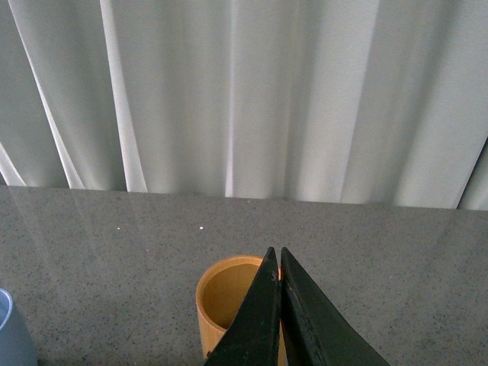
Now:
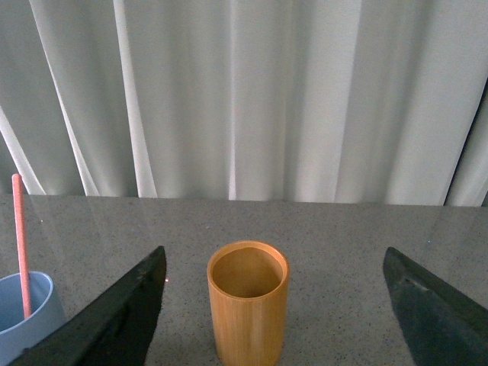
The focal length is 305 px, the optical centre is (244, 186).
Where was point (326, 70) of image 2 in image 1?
[338, 56]
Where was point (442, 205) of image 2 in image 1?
[456, 208]
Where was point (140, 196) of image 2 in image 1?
[129, 190]
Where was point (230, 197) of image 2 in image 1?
[227, 194]
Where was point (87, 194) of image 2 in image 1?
[71, 187]
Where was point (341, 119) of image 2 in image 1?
[352, 112]
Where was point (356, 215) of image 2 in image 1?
[363, 217]
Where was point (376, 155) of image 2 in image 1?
[387, 153]
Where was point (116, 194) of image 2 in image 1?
[102, 187]
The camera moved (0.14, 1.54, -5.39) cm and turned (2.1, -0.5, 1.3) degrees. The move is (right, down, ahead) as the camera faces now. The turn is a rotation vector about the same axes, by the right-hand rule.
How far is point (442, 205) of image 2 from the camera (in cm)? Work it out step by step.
Match in image 1: (456, 208)
Lens distortion: small
With the camera's turn undone = (456, 208) rotated by (-2.1, 0.5, -1.3) degrees = (461, 215)
Shift in x = 461 - 442 = 19 px
Pixels from centre = 461 - 244 = 217 px
Depth = (focal length × move right - pixels from centre × move ahead) / shift = (305 × 0.14 - 217 × (-5.39)) / 19 = (42.7 - (-1169.63)) / 19 = 1212.33 / 19 = 63.8 cm
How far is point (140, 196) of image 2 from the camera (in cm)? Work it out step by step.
Match in image 1: (129, 190)
Lens distortion: small
With the camera's turn undone = (129, 190) rotated by (-2.1, 0.5, -1.3) degrees = (132, 204)
Shift in x = 132 - 140 = -8 px, too small to triangulate
Depth ≈ 68.6 cm
